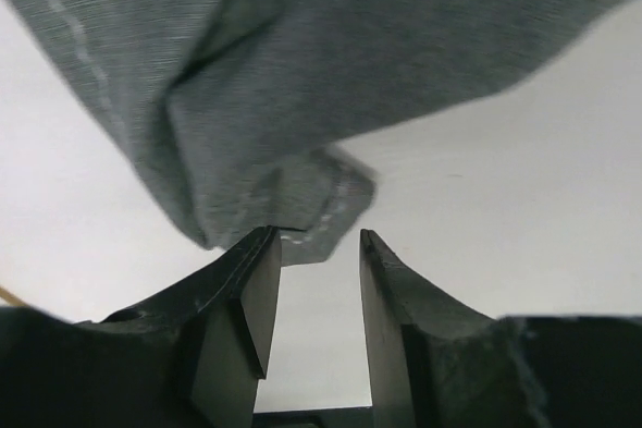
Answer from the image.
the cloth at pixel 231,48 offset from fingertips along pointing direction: 6.9 cm
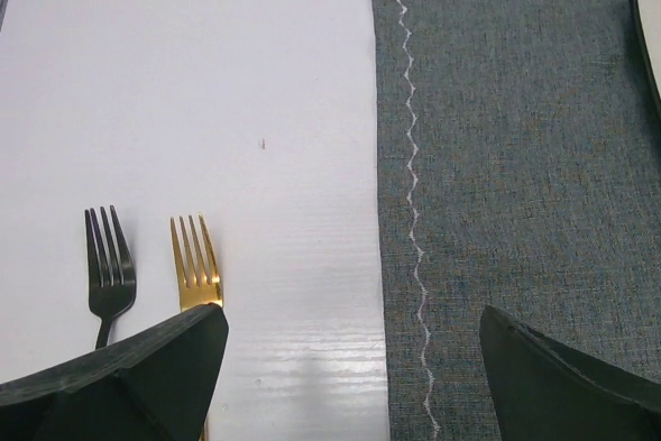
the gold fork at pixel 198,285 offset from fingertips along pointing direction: 5.7 cm
